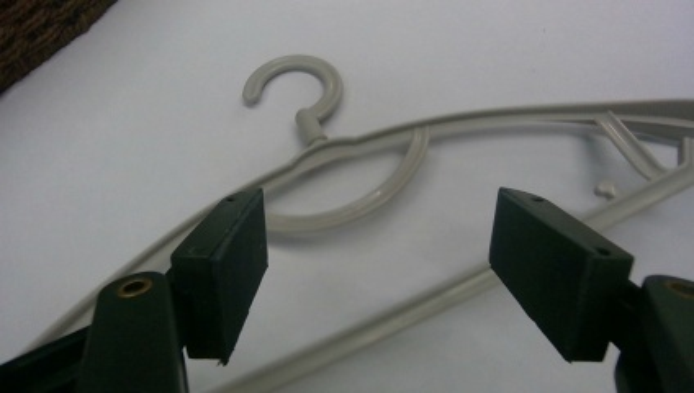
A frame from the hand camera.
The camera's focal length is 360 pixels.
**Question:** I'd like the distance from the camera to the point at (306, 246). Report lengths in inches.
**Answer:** 7.6

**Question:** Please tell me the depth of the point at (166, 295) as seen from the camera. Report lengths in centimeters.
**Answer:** 6.4

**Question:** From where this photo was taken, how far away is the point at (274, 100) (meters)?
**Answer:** 0.235

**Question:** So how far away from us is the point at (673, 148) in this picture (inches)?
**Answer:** 8.1

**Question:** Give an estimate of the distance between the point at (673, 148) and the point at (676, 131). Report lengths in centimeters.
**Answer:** 1.2

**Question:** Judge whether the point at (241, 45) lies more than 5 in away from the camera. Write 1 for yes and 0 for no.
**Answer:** 1

